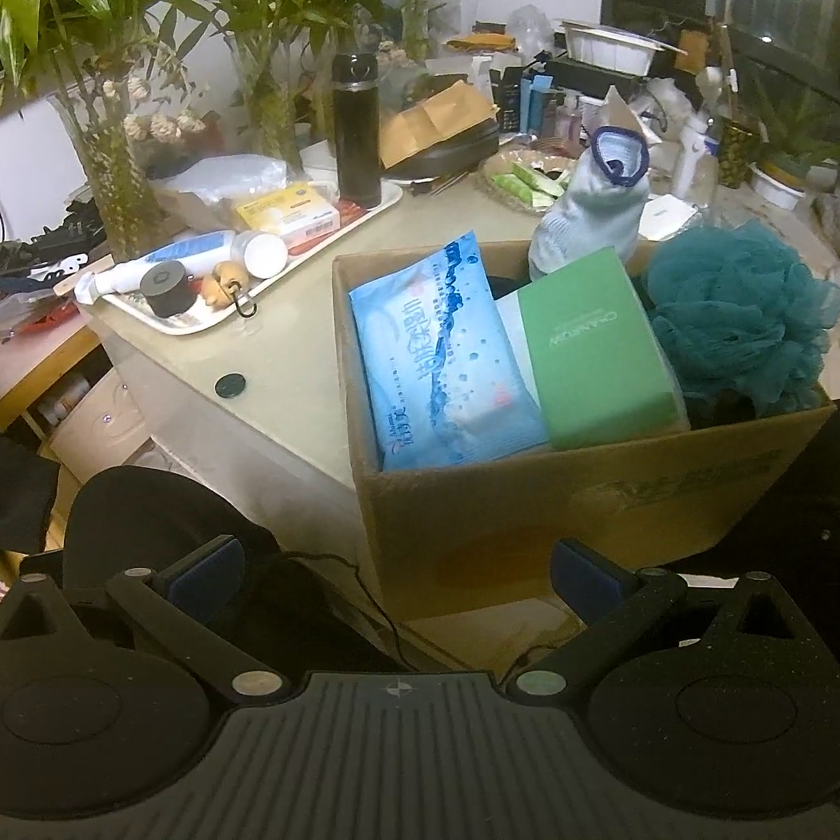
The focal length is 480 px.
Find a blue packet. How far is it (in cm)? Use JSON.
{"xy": [450, 398], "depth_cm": 20.5}
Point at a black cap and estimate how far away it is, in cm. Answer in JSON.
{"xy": [353, 68], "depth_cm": 49.0}
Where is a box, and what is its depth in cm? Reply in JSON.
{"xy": [457, 537], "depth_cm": 20.0}
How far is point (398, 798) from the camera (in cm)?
4.0
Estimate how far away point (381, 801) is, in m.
0.039
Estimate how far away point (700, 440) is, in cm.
16.8
